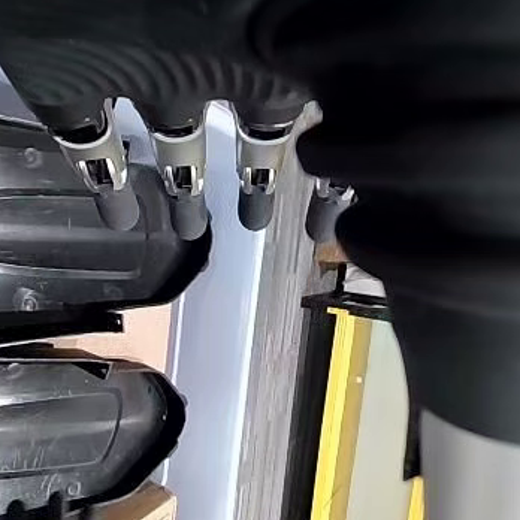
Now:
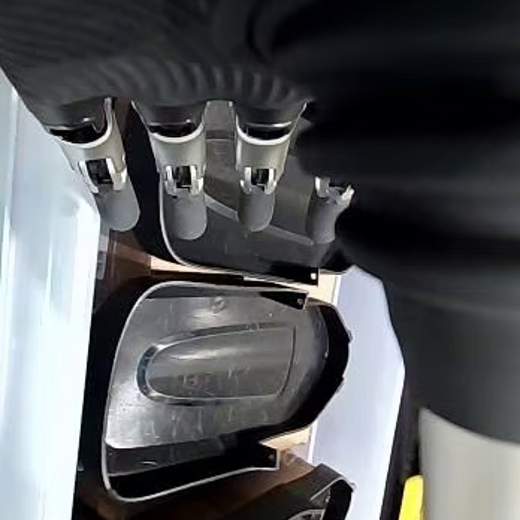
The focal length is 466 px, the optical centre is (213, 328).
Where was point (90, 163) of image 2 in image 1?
on the gripper
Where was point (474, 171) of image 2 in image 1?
on the gripper
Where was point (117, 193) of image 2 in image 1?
on the gripper
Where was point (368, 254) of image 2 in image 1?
on the gripper
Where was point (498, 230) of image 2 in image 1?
on the gripper
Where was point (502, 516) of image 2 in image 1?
on the gripper
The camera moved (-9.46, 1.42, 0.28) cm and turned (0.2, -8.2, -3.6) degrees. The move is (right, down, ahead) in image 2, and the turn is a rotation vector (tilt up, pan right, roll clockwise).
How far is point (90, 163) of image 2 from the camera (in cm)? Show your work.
Match in image 1: it moves with the camera, so can't triangulate
Depth by eye ≈ 13.3 cm
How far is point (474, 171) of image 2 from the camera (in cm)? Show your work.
Match in image 1: it moves with the camera, so can't triangulate
Depth by eye ≈ 4.6 cm
